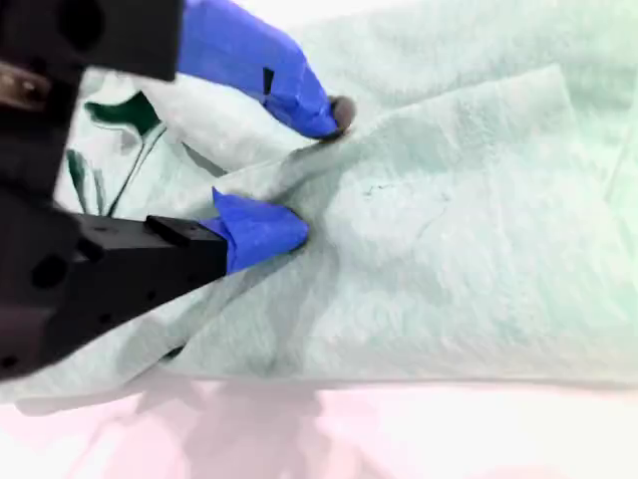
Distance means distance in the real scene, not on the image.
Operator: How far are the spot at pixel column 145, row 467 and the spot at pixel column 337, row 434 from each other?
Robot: 8.1 cm
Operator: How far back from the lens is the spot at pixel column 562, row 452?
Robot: 10.4 cm
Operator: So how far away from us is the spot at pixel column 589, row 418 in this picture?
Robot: 10.4 cm
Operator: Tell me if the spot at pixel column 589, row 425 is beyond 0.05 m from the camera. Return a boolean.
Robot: true
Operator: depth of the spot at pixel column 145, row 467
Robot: 16.8 cm
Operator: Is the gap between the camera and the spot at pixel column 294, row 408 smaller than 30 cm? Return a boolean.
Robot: true
